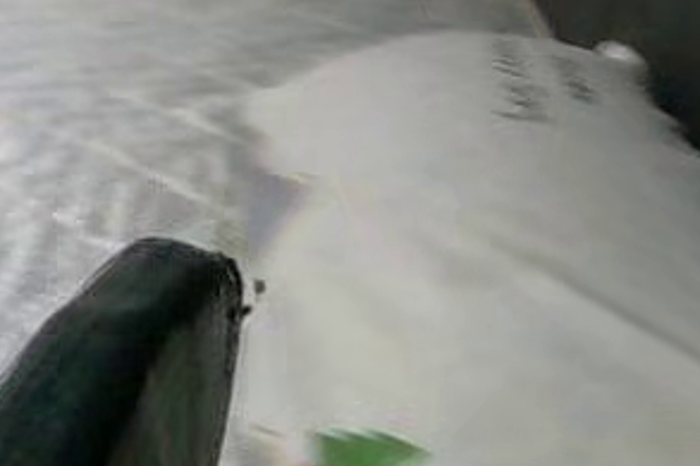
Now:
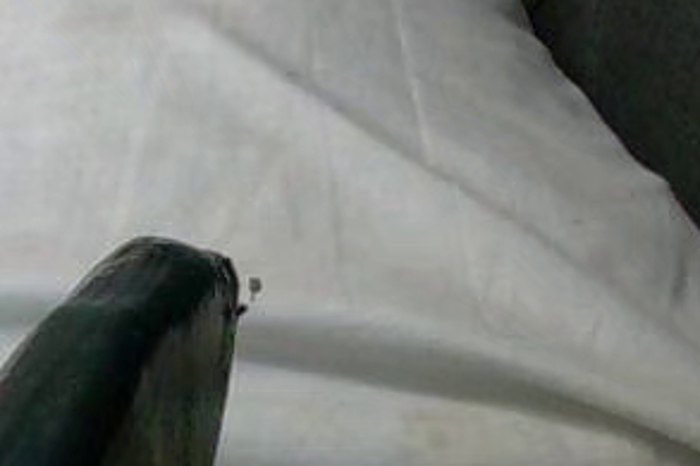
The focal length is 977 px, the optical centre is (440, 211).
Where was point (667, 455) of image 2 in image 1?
out of view
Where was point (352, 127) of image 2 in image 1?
[689, 359]
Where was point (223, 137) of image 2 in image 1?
[601, 375]
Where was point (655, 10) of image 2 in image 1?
out of view
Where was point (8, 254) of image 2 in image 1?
out of view
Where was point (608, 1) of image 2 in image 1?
out of view
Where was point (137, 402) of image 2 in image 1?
on the gripper
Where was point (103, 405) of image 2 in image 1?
on the gripper
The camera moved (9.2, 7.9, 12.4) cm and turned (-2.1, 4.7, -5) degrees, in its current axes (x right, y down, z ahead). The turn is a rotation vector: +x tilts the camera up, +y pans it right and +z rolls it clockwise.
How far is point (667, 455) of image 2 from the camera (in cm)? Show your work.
In image 1: out of view, so can't triangulate
Depth ≈ 23.4 cm
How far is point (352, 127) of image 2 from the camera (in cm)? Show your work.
In image 1: (689, 359)
Lens distortion: small
Corrected for the turn = (689, 359) rotated by (2.1, -4.7, 5) degrees = (592, 338)
Parallax in x = 592 - 352 = 240 px
Pixels from centre = 592 - 440 = 152 px
Depth = (focal length · move right - pixels from centre · move ahead) / parallax = (977 · 9.2 - 152 · 12.4) / 240 = (8988.4 - 1884.8) / 240 = 7103.6 / 240 = 29.6 cm
